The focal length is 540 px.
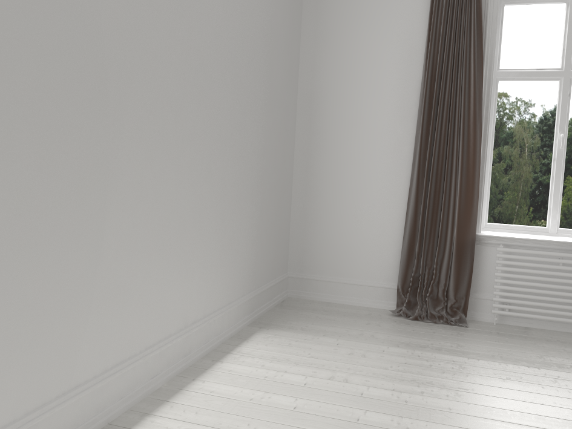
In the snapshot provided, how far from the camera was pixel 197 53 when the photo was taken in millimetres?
2734

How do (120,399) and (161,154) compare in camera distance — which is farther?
(161,154)

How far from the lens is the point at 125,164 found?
7.21 feet

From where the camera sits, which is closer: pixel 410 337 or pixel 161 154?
pixel 161 154

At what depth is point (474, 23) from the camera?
13.1ft

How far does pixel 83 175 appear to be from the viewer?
1.95 metres

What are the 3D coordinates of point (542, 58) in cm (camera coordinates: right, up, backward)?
(205, 125, -431)

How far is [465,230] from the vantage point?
406 centimetres

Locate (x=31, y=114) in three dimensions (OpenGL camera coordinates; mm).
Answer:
(-804, 315, -1681)

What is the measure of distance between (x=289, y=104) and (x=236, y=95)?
112 cm

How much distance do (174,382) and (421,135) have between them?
8.57ft

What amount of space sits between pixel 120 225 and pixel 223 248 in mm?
1102

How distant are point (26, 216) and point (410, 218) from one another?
3.11 metres

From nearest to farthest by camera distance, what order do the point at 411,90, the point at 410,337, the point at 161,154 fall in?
the point at 161,154
the point at 410,337
the point at 411,90

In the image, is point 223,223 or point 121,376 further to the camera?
point 223,223

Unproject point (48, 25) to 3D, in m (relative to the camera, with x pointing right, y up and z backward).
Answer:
(-0.77, 0.61, -1.72)

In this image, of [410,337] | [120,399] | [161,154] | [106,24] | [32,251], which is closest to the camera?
[32,251]

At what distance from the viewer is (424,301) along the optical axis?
13.7 feet

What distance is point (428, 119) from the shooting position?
4.15m

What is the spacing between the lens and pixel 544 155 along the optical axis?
4.34m

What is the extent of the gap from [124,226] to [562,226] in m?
3.58

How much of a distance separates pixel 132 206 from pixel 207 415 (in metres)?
0.95

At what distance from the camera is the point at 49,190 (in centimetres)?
179
